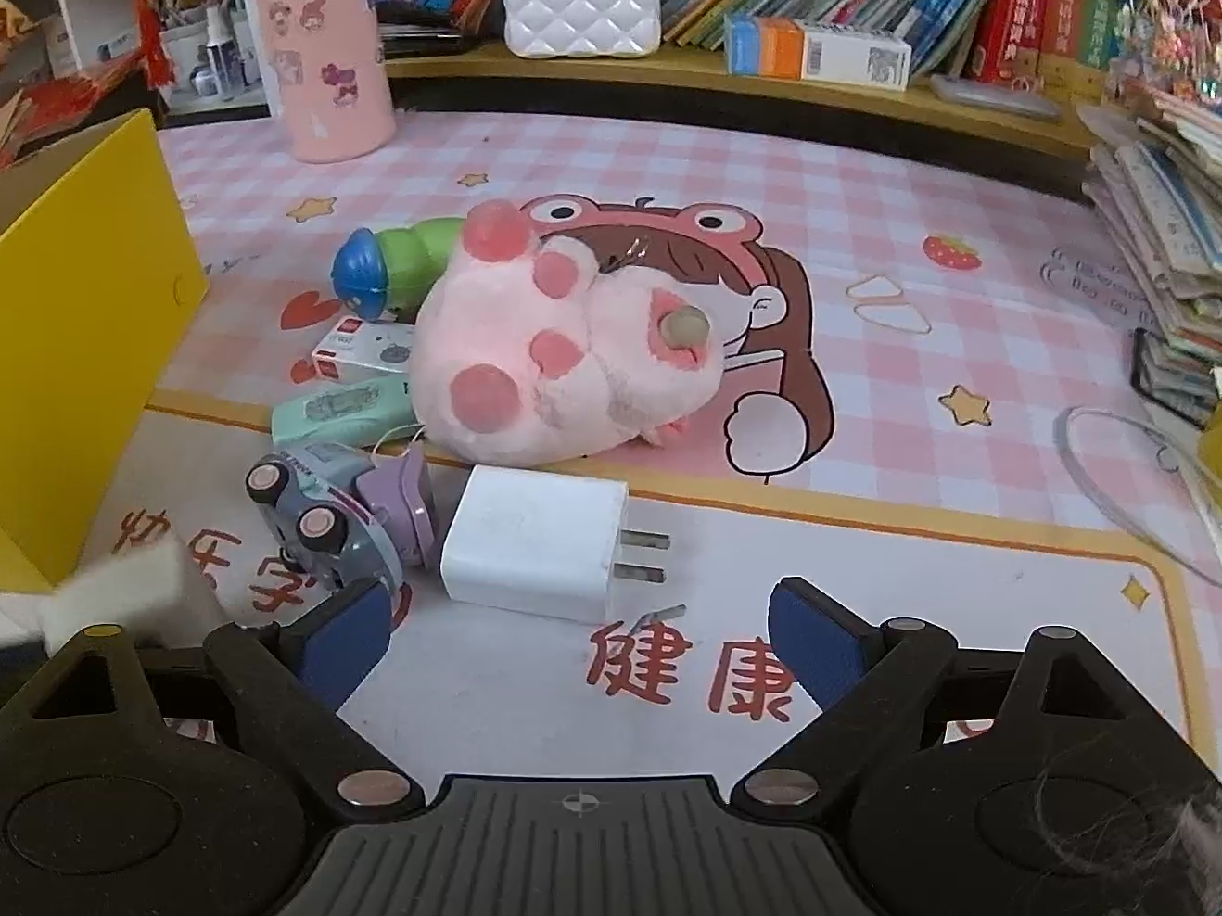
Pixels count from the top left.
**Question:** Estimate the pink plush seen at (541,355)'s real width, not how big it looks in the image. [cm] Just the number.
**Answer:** 6.8

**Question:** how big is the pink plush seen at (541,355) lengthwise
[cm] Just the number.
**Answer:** 9.5

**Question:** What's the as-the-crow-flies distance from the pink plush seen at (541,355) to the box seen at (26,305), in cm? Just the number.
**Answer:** 20.0

